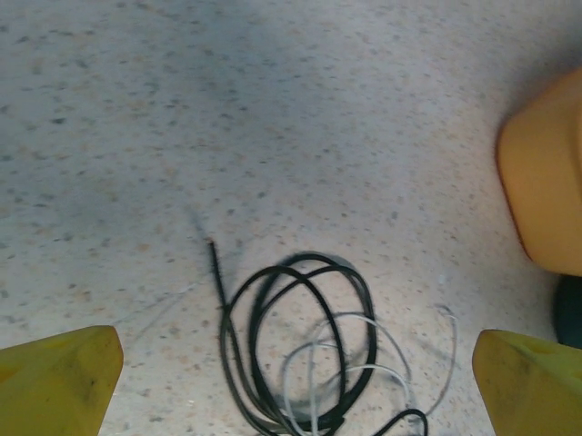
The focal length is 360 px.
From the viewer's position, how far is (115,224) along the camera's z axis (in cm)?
14.6

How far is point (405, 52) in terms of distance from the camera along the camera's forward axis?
0.239 m

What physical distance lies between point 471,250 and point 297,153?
164 mm

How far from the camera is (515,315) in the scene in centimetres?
29.5

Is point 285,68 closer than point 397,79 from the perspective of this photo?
Yes

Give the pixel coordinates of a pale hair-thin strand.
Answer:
(364, 318)

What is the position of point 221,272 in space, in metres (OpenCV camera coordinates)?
(-0.033, 0.026, 0.169)

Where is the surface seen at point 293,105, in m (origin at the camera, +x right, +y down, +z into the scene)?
(0.001, -0.061, 0.193)

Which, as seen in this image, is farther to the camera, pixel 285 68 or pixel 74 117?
pixel 285 68

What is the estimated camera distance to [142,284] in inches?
5.93

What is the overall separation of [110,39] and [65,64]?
0.071 feet

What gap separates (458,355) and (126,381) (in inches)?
8.75

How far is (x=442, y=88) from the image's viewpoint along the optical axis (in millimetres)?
258

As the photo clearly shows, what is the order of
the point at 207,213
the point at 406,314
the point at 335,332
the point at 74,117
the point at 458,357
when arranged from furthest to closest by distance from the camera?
the point at 458,357 > the point at 406,314 > the point at 335,332 > the point at 207,213 > the point at 74,117

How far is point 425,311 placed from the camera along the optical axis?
23.9cm

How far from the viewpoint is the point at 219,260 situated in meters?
0.169

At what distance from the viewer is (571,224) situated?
0.252 metres

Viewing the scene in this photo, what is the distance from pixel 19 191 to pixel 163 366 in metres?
0.091
